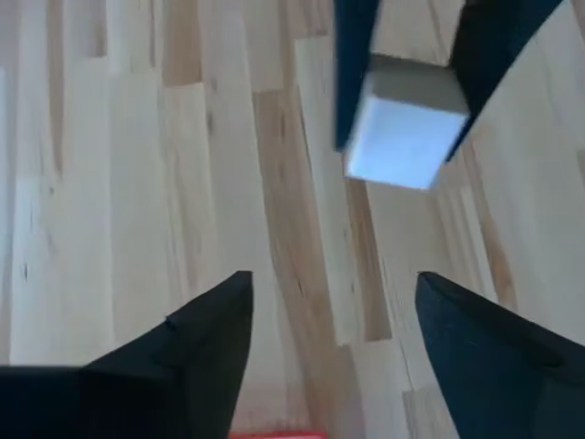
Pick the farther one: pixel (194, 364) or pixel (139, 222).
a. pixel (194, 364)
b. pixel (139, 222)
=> b
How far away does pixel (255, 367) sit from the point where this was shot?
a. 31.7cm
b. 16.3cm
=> a
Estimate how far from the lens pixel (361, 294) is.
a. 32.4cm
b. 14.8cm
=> a
